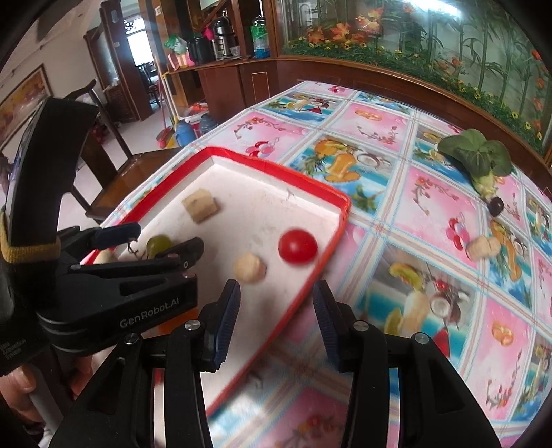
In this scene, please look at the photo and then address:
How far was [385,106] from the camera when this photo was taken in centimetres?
33.9

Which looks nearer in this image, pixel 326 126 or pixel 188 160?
pixel 188 160

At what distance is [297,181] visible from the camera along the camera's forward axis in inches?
8.29

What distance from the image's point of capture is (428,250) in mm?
172

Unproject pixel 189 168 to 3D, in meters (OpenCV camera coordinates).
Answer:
(-0.108, -0.079, 0.248)

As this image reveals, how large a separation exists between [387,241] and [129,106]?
4.028 m

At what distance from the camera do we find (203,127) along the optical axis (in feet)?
4.449

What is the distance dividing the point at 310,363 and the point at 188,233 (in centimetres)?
16.9

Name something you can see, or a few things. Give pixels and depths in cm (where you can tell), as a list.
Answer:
- dark small fruit (496, 206)
- fruit-print cloth (431, 193): 21.6 cm

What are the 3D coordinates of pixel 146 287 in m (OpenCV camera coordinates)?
(-0.061, 0.027, 0.085)

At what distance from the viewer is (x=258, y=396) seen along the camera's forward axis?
0.393ft

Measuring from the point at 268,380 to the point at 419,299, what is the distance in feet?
0.465

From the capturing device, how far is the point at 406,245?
0.179 metres

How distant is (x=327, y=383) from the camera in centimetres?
12.1

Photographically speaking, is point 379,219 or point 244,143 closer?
point 379,219

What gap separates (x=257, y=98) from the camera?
1217 millimetres

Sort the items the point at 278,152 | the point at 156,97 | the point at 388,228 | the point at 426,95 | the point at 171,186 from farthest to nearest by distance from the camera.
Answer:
1. the point at 156,97
2. the point at 426,95
3. the point at 278,152
4. the point at 171,186
5. the point at 388,228

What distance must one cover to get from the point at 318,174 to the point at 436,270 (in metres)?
0.174
